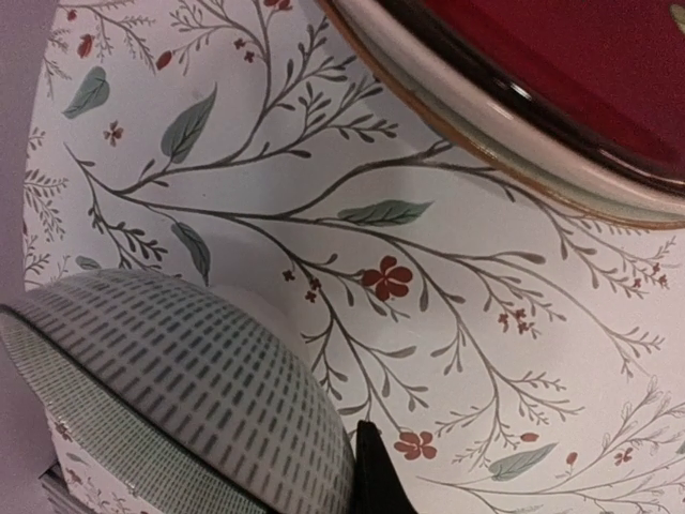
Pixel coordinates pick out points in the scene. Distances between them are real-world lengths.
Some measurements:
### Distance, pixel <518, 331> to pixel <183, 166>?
13.6 cm

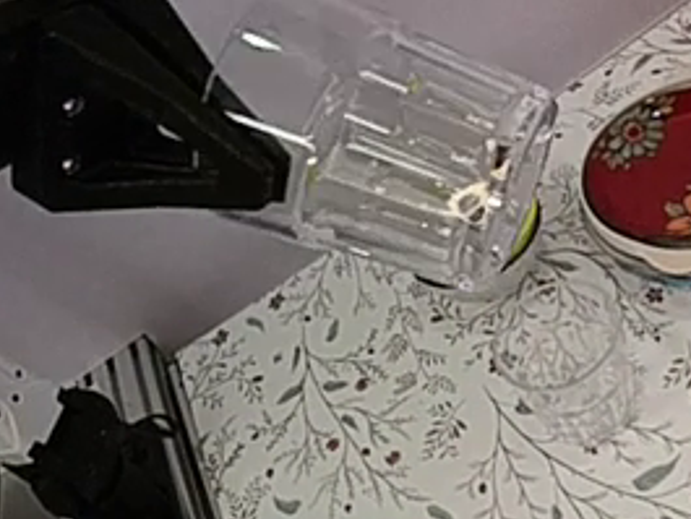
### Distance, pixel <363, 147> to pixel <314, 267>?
58.6 cm

